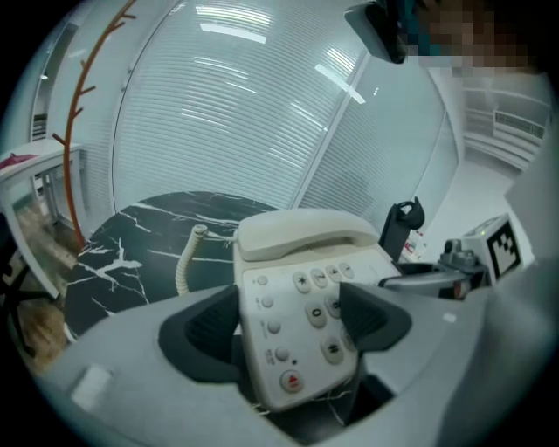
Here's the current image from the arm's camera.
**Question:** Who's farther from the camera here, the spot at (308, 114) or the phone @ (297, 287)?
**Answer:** The spot at (308, 114).

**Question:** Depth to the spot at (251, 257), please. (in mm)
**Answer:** 105 millimetres.

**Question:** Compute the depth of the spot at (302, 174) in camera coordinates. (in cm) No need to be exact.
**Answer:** 65 centimetres.

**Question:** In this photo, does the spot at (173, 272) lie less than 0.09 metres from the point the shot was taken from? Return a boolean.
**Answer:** False

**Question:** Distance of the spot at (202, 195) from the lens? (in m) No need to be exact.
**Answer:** 0.47 metres.

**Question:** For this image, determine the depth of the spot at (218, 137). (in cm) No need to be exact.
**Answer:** 48 centimetres.

